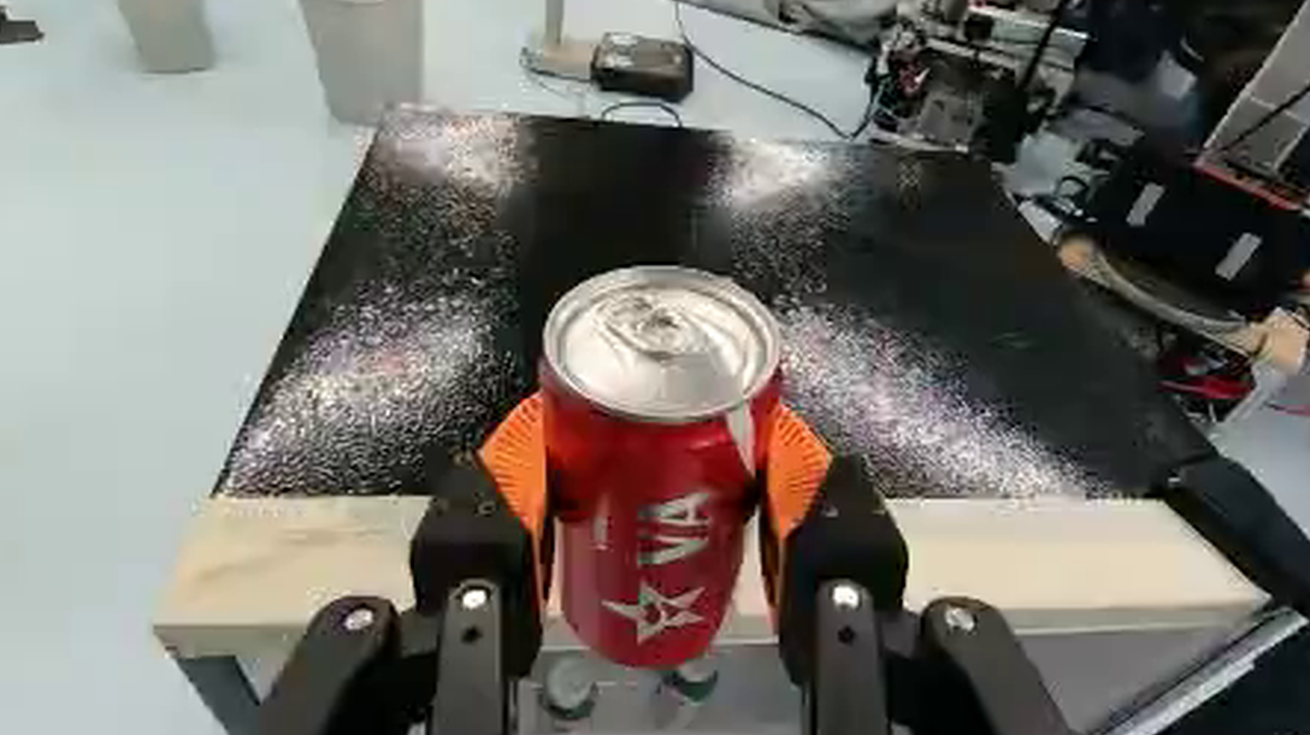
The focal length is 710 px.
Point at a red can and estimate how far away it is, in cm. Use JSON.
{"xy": [659, 376], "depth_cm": 17.1}
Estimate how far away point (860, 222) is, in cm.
48.0
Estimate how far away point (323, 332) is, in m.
0.34
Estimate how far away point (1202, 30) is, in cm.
221.1
